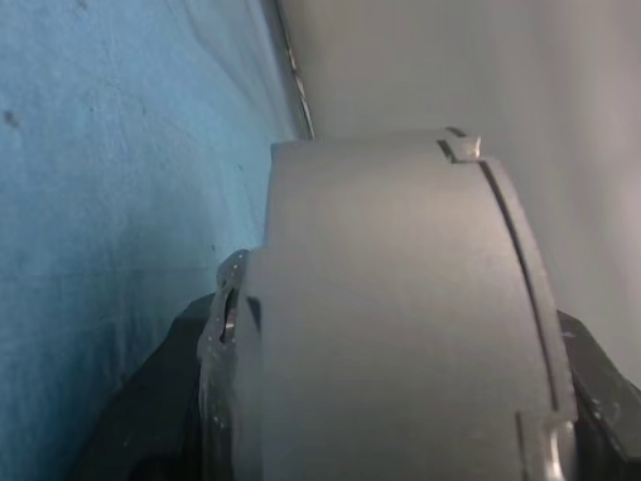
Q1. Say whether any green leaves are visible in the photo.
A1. No

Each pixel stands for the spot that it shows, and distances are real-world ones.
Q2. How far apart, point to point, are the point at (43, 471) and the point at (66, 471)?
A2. Approx. 0.4 centimeters.

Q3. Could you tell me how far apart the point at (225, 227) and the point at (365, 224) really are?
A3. Approx. 14.5 centimeters.

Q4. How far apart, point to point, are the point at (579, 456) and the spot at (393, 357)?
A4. Approx. 3.1 centimeters.

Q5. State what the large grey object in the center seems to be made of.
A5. Metal or smooth plastic

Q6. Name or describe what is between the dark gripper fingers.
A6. A smooth grey curved object

